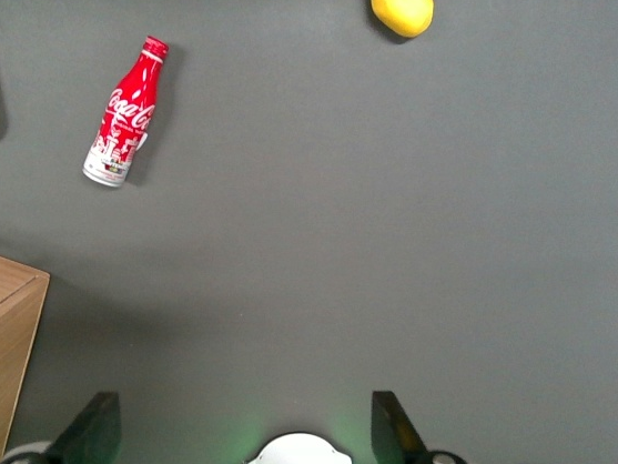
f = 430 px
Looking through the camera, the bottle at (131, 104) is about 0.510 meters away.
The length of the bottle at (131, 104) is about 0.188 meters.
